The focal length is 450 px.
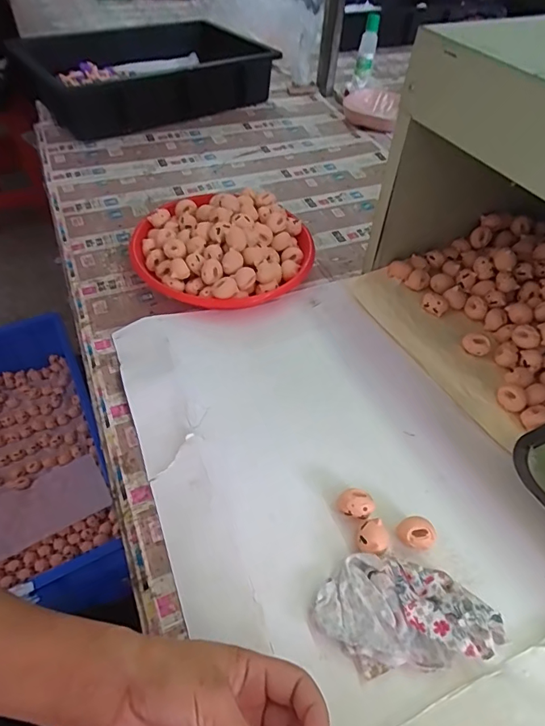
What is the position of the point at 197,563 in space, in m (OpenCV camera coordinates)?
(-0.060, 0.161, 0.365)

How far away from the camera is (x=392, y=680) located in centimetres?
32.4

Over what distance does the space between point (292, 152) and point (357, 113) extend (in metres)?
0.197

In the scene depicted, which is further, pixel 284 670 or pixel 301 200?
pixel 301 200

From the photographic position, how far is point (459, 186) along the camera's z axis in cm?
57.1

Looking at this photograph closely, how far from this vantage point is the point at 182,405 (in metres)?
0.456

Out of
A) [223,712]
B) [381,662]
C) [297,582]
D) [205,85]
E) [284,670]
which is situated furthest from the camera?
[205,85]

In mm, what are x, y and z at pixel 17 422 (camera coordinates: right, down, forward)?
(-596, 140, 1060)

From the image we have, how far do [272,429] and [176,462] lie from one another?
3.89 inches

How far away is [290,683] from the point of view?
0.949 ft

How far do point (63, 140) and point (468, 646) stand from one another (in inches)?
37.31

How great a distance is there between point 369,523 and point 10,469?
0.888m

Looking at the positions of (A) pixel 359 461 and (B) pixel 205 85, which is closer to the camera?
(A) pixel 359 461

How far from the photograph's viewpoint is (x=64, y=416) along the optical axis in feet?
3.511

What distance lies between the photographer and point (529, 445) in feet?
1.388

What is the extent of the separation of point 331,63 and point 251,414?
849 mm

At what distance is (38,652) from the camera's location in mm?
285

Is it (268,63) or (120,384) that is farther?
(268,63)

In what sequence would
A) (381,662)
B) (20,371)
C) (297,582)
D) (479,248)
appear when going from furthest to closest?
(20,371) → (479,248) → (297,582) → (381,662)

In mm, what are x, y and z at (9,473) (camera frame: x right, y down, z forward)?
(-562, 236, 972)

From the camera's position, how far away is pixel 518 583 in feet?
1.218

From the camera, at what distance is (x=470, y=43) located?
0.386m

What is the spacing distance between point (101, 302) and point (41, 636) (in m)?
0.371
